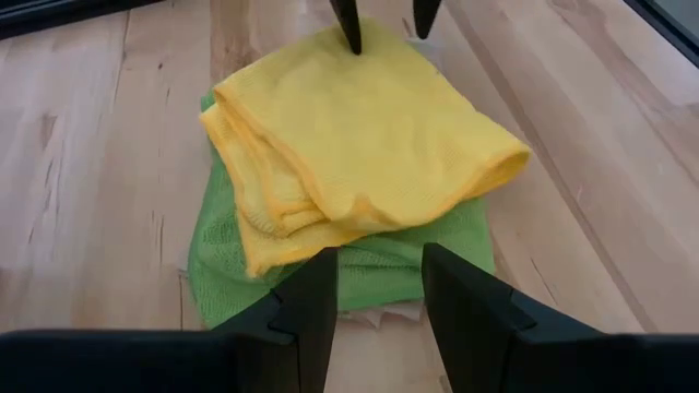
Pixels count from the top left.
Are my finger tips less than 5 cm off from the loose rumpled hems at [257, 187]?
Answer: no
